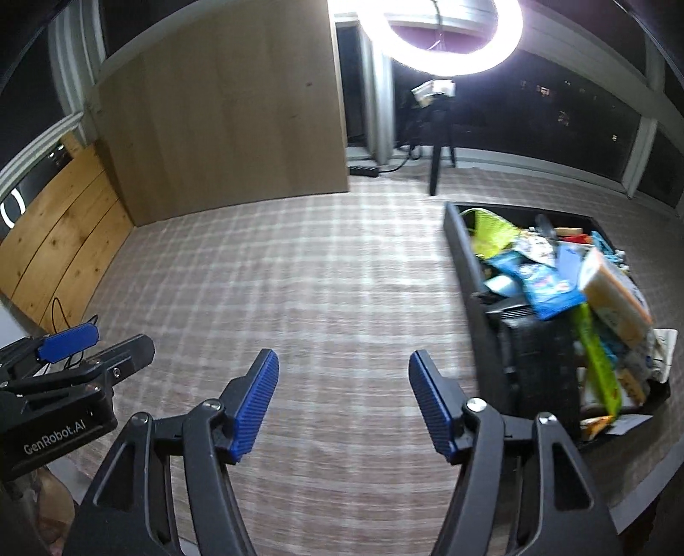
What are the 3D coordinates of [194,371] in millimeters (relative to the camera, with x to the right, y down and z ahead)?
(-189, 108, 283)

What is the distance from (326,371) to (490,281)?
0.676 feet

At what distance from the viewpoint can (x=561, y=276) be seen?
21.5 centimetres

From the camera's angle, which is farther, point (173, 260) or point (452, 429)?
point (173, 260)

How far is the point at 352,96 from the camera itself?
482mm

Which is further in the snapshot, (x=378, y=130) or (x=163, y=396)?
(x=378, y=130)

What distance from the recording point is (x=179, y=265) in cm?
41.3

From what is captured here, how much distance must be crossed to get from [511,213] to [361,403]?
375mm

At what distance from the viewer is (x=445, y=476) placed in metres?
0.188

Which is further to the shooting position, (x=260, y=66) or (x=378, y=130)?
(x=378, y=130)

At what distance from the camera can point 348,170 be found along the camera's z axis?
0.493m

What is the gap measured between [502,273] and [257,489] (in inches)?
13.76

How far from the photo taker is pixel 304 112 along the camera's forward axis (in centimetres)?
41.8

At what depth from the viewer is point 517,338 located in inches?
7.68

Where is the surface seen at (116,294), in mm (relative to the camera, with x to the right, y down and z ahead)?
(-467, 18, 393)

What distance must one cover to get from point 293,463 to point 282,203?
43.7 cm

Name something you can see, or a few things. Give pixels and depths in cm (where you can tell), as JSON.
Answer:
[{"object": "crinkly blue packet", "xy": [543, 286], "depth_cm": 20.9}, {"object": "tan cardboard box", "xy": [616, 294]}, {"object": "thin green strip", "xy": [599, 355]}]

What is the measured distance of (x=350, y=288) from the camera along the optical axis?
1.107ft
